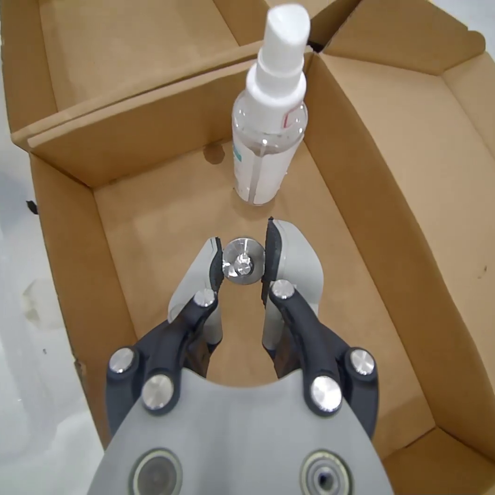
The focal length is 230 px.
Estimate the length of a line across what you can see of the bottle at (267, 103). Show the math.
Actual size ≈ 3.6 cm
Opposite edges: (234, 103), (304, 105)
Size in the image = √((304 - 234)² + (105 - 103)²) = 70 px
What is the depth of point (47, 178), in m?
0.150
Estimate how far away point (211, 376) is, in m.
0.180
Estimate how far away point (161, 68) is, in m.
0.229
